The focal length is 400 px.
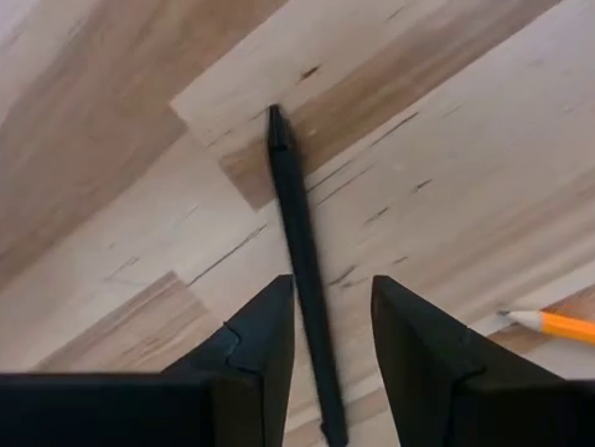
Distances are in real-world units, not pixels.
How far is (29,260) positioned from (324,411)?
12.9cm

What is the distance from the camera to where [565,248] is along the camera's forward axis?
0.135 m

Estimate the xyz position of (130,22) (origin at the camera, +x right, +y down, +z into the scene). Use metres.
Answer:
(-0.049, -0.059, 0.118)

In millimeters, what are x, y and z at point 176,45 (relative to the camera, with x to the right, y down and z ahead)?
(-36, -53, 119)

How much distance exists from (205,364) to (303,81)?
0.292 feet

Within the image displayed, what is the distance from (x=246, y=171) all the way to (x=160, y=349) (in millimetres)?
84

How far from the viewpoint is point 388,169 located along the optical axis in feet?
0.423

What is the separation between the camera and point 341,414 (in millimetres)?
164

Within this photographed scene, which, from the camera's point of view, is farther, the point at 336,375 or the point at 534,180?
the point at 336,375

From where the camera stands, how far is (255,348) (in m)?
0.066

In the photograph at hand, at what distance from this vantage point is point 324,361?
0.153 metres

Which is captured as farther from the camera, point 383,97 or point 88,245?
point 88,245

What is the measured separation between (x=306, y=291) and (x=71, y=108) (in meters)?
0.098

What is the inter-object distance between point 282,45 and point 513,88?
69 mm

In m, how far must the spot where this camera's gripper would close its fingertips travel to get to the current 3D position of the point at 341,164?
0.044

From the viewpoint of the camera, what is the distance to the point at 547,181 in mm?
127

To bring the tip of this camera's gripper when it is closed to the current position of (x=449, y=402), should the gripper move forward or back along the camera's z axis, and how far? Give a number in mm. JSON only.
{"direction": "back", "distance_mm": 48}

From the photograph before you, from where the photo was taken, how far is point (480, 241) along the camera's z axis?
0.136 meters

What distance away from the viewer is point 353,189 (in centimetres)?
13.2

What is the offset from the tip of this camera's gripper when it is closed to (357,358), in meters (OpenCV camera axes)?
(0.012, 0.033, 0.048)

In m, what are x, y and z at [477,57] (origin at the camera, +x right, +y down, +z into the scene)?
(0.052, -0.048, 0.115)

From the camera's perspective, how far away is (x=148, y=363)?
16.5 cm

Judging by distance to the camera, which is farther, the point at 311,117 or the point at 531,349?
the point at 531,349

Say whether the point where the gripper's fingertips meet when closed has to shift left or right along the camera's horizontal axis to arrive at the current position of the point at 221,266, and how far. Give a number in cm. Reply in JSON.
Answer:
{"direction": "left", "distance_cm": 3.9}

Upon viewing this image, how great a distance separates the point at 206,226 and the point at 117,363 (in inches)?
3.00
